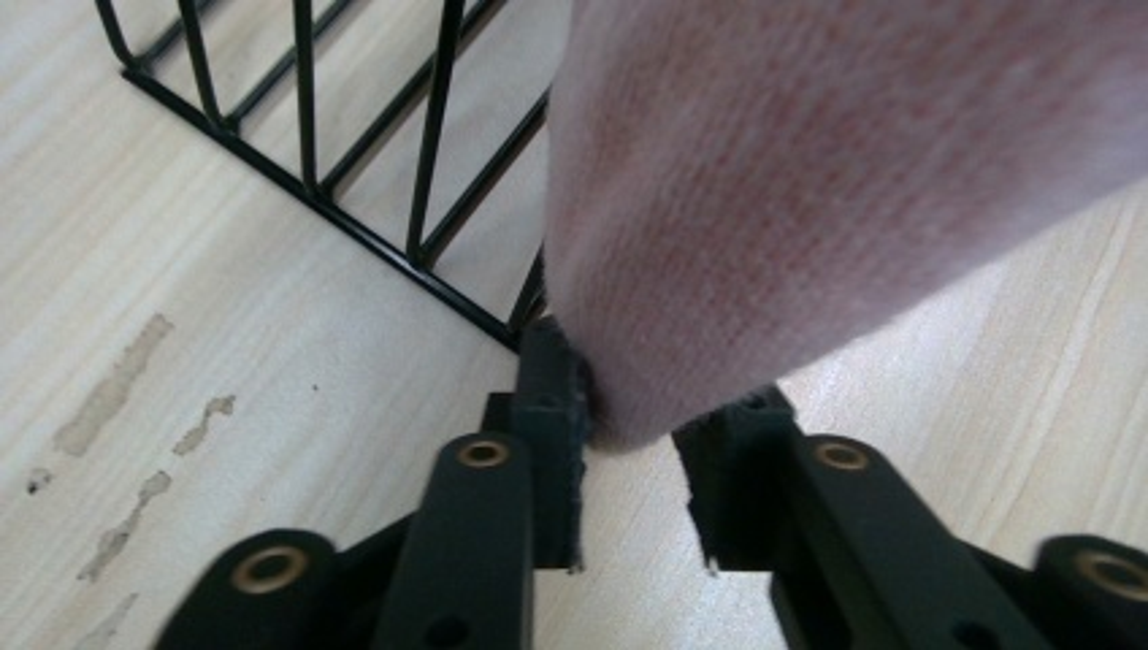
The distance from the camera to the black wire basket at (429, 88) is 168 millimetres.
